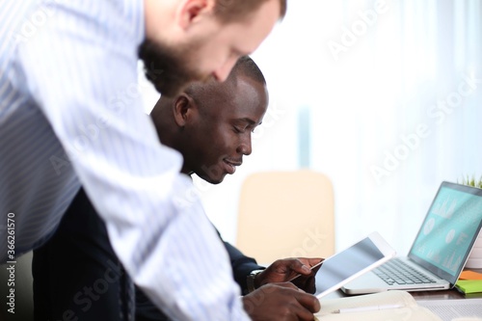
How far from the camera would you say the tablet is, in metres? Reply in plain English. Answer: The depth of the tablet is 1.93 m.
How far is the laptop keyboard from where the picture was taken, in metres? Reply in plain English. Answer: Seen from the camera, the laptop keyboard lies at a depth of 2.20 m.
